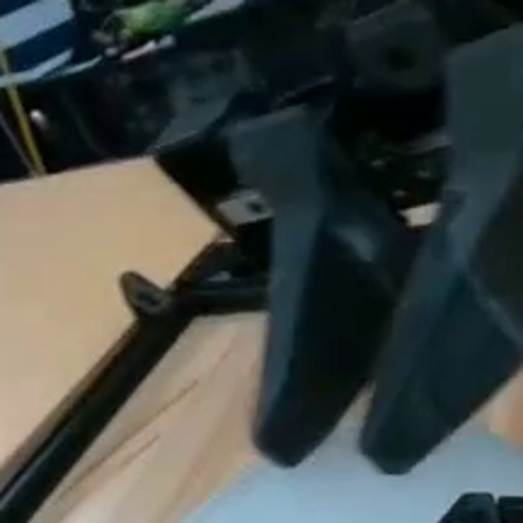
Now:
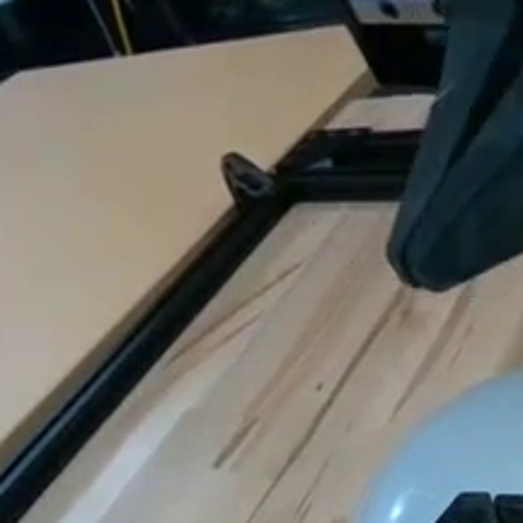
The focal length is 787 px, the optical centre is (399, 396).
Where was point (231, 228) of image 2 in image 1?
[130, 346]
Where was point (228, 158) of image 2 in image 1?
[126, 277]
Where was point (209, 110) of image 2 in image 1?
[112, 228]
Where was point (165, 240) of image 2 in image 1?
[66, 362]
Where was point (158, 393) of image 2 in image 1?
out of view
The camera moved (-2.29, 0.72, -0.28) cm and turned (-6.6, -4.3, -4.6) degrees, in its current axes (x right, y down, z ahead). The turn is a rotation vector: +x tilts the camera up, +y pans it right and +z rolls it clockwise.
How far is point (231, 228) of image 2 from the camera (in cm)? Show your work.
In image 1: (130, 346)
Lens distortion: small
Without the rotation = (130, 346) rotated by (6.6, 4.3, 4.6) degrees = (199, 237)
Disparity in x = 199 - 231 = -32 px
Pixels from centre = 199 - 399 = -200 px
Depth = (focal length × move right - pixels from centre × move ahead) / disparity = (787 × (-2.29) - (-200) × (-0.28)) / (-32) = (-1802.23 - 56) / (-32) = -1858.23 / (-32) = 58.1 cm
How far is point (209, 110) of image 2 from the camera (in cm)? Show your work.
In image 1: (112, 228)
Lens distortion: small
Without the rotation = (112, 228) rotated by (6.6, 4.3, 4.6) degrees = (187, 115)
Disparity in x = 187 - 209 = -22 px
Pixels from centre = 187 - 399 = -212 px
Depth = (focal length × move right - pixels from centre × move ahead) / disparity = (787 × (-2.29) - (-212) × (-0.28)) / (-22) = (-1802.23 - 59.36) / (-22) = -1861.59 / (-22) = 84.6 cm
